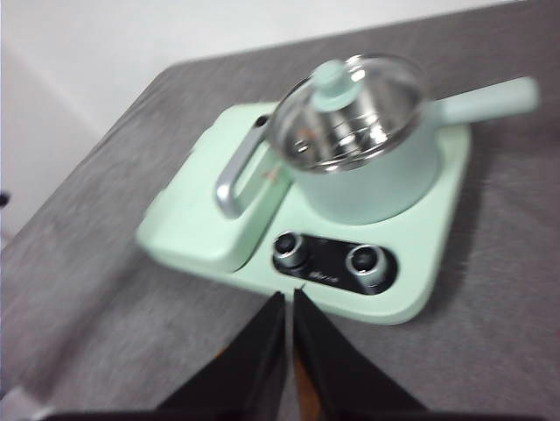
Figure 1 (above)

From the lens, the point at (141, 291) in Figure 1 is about fifty-six centimetres away.
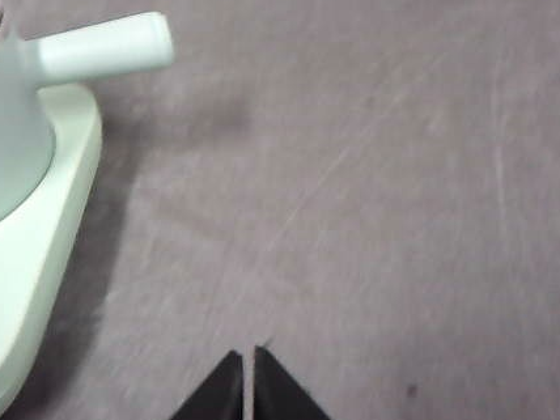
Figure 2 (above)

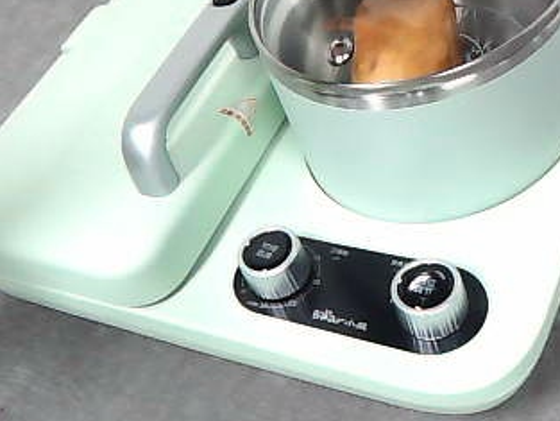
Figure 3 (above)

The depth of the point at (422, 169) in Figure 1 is thirty-seven centimetres.
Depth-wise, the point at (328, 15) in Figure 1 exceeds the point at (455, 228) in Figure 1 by thirty-six centimetres.
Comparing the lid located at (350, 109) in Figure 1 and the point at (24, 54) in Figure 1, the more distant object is the point at (24, 54) in Figure 1.
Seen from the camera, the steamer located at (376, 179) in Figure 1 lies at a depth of thirty-five centimetres.
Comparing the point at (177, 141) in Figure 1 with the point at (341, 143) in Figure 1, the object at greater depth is the point at (177, 141) in Figure 1.
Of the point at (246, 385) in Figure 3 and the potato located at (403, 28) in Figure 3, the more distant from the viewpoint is the point at (246, 385) in Figure 3.
